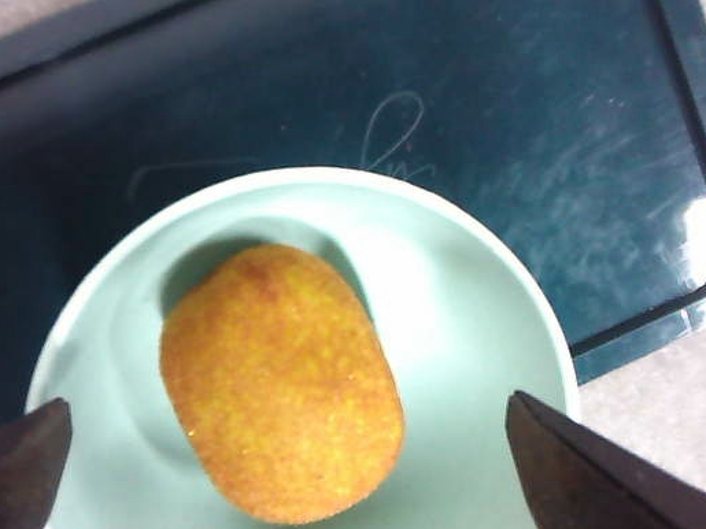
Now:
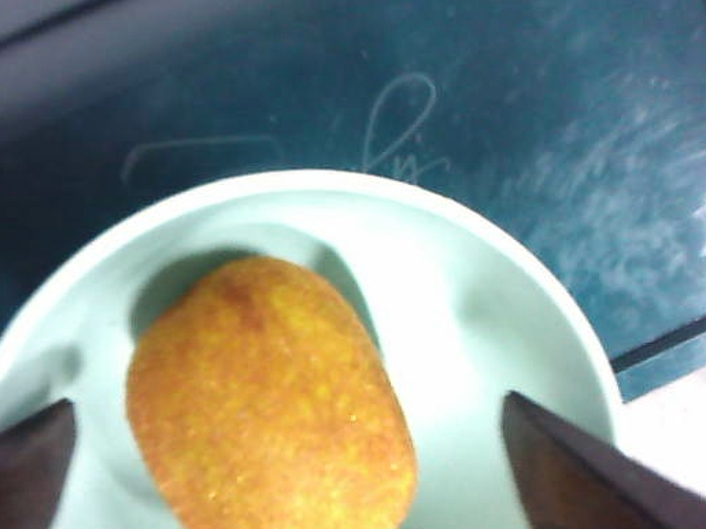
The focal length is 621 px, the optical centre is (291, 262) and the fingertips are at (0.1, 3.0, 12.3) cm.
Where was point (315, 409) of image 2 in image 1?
[320, 367]
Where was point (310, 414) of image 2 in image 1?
[316, 371]
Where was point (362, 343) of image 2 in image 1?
[359, 315]
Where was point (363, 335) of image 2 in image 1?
[360, 309]
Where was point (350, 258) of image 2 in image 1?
[349, 248]
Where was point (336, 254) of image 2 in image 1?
[337, 244]
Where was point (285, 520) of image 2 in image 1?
[294, 460]
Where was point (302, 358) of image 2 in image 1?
[310, 325]
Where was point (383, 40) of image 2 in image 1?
[379, 62]
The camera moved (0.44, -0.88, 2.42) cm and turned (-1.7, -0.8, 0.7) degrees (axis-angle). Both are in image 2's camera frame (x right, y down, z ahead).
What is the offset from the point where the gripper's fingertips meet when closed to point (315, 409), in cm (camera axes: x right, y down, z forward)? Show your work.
Match in image 1: (320, 367)
Lens distortion: small
Corrected for the turn = (320, 367) rotated by (1.7, 0.8, -0.7) degrees = (330, 348)
Shift in y = 348 - 409 = -61 px
Pixels from centre = 348 - 262 = 86 px
Depth = (focal length * move down - pixels from centre * move ahead) / shift = (621 * (-0.88) - 86 * 2.42) / (-61) = (-546.48 - 208.12) / (-61) = -754.6 / (-61) = 12.4 cm
Right of the camera = (x - centre x) * depth / focal length = (315 - 291) * 12.4 / 621 = 0.5 cm
Down from the camera = (y - centre y) * depth / focal length = (409 - 262) * 12.4 / 621 = 2.9 cm
From the fingertips = (right, down, depth) - fingertips = (0.5, 2.9, 12.4) - (0.1, 3.0, 12.3) = (0.4, -0.1, 0.1) cm
Would closing now pinch that exact spot? yes
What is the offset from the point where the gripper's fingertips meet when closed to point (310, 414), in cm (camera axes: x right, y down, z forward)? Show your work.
Match in image 1: (316, 371)
Lens distortion: small
Corrected for the turn = (316, 371) rotated by (1.7, 0.8, -0.7) degrees = (326, 352)
Shift in y = 352 - 414 = -62 px
Pixels from centre = 352 - 262 = 90 px
Depth = (focal length * move down - pixels from centre * move ahead) / shift = (621 * (-0.88) - 90 * 2.42) / (-62) = (-546.48 - 217.8) / (-62) = -764.28 / (-62) = 12.3 cm
Right of the camera = (x - centre x) * depth / focal length = (310 - 291) * 12.3 / 621 = 0.4 cm
Down from the camera = (y - centre y) * depth / focal length = (414 - 262) * 12.3 / 621 = 3.0 cm
From the fingertips = (right, down, depth) - fingertips = (0.4, 3.0, 12.3) - (0.1, 3.0, 12.3) = (0.3, 0.0, 0.0) cm
Would closing now pinch that exact spot? yes
